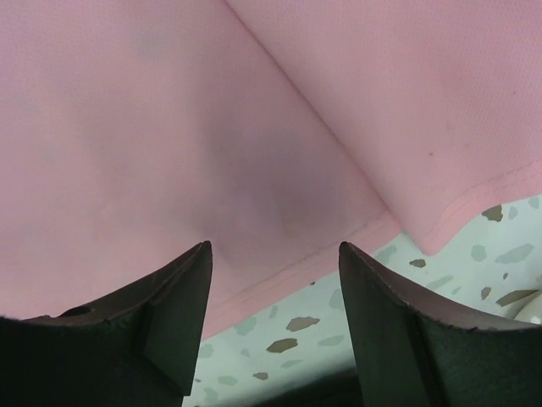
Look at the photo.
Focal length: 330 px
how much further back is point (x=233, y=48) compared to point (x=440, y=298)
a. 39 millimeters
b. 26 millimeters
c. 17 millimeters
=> a.
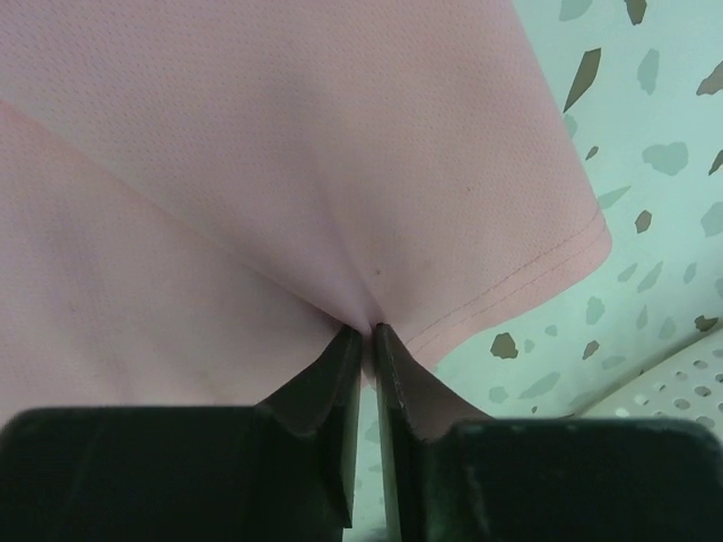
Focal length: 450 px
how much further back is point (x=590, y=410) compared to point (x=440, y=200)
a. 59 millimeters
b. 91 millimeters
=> b.
